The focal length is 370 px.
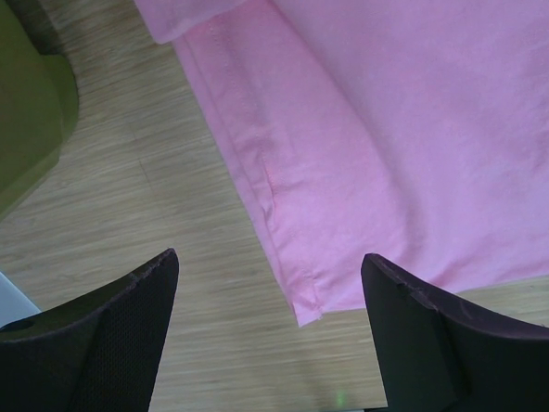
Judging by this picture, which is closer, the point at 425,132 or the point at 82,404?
the point at 82,404

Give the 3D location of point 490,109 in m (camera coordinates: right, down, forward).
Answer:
(0.116, -0.052, 0.193)

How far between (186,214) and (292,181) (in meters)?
0.081

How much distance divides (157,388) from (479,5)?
44.5 cm

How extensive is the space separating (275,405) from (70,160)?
32.8 centimetres

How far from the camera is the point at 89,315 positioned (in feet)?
0.270

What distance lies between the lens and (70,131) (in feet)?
0.727

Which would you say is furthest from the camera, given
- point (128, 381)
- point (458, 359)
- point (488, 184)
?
point (488, 184)

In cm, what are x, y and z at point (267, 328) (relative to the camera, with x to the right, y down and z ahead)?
(-0.6, 11.0, 32.3)

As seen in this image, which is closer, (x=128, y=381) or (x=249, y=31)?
(x=128, y=381)

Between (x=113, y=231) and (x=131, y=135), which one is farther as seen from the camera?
(x=113, y=231)

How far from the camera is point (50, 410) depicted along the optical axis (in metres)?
0.065

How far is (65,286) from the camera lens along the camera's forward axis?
0.319m

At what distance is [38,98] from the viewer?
0.581 ft

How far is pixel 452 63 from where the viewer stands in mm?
183

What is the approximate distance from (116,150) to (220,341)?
0.201 meters

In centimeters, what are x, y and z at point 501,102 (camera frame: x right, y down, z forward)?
(12.1, -5.5, 19.1)

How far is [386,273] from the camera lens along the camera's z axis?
0.388 feet

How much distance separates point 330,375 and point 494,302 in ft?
0.550

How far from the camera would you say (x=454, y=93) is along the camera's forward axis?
0.191 meters

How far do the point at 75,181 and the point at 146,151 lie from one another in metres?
0.061

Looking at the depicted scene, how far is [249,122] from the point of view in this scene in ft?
0.700

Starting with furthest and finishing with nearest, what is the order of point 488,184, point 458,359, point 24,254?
point 24,254 → point 488,184 → point 458,359
